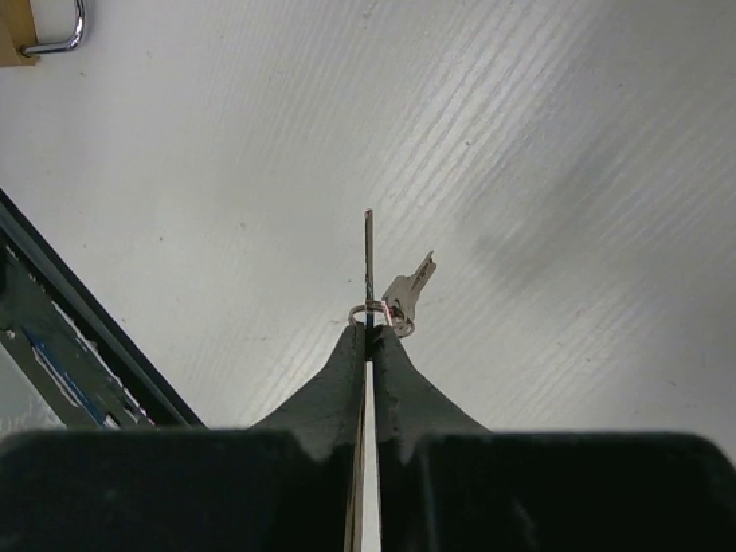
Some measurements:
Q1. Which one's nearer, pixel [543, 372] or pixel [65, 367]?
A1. pixel [543, 372]

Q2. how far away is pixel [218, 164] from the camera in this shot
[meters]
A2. 0.274

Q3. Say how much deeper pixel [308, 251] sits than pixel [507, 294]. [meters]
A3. 0.052

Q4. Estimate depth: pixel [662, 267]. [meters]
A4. 0.171

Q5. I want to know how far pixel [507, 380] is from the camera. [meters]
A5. 0.216

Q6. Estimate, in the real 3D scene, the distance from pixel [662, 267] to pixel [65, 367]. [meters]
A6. 0.451

